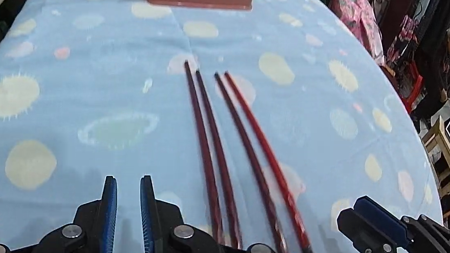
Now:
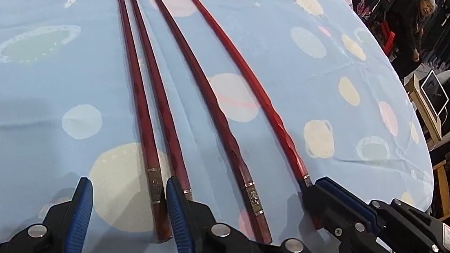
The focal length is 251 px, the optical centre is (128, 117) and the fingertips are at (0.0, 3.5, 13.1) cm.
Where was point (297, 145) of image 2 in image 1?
[324, 224]
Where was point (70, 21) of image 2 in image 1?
[149, 109]
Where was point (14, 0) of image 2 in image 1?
[91, 75]
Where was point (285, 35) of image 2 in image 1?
[325, 119]
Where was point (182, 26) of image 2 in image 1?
[243, 118]
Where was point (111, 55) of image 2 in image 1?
[187, 147]
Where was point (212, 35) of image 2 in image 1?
[267, 126]
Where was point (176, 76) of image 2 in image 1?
[238, 167]
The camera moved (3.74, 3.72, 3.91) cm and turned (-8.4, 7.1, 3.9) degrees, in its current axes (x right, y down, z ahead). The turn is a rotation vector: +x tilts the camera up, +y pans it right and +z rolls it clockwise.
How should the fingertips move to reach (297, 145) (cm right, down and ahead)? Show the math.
In image 1: (324, 224)
Lens distortion: too large to triangulate
Depth by eye ≈ 15.1 cm
Right of the camera ≈ 12.2 cm
Down from the camera ≈ 2.1 cm
Offset = (right, down, depth) - fingertips = (12.2, 2.1, 15.1) - (0.0, 3.5, 13.1) = (12.2, -1.4, 2.0) cm
Between the fingers? no
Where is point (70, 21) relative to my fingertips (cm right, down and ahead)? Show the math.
In image 1: (149, 109)
Lens distortion: too large to triangulate
Depth by eye ≈ 19.6 cm
Right of the camera ≈ -4.8 cm
Down from the camera ≈ -8.0 cm
Offset = (right, down, depth) - fingertips = (-4.8, -8.0, 19.6) - (0.0, 3.5, 13.1) = (-4.8, -11.5, 6.5) cm
Between the fingers? no
